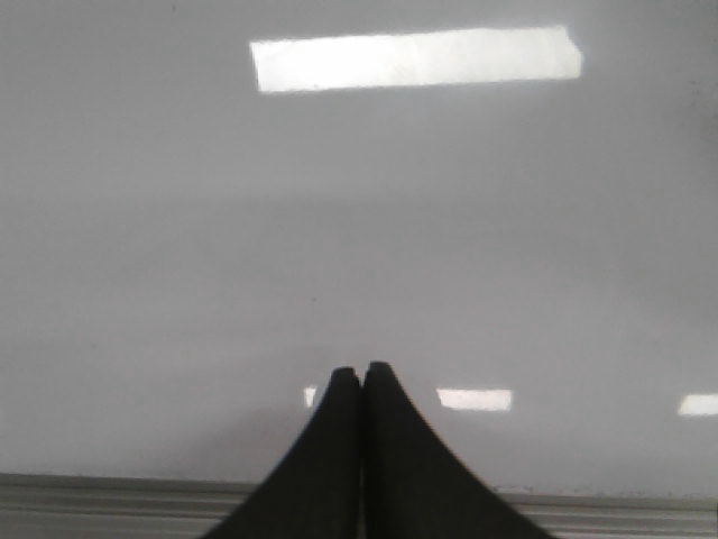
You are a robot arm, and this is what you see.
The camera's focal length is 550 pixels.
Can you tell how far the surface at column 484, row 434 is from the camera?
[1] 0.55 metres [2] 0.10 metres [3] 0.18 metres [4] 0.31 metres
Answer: [3] 0.18 metres
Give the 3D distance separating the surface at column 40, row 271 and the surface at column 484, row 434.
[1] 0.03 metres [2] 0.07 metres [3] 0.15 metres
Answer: [3] 0.15 metres
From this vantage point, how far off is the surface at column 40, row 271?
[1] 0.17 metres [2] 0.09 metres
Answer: [1] 0.17 metres
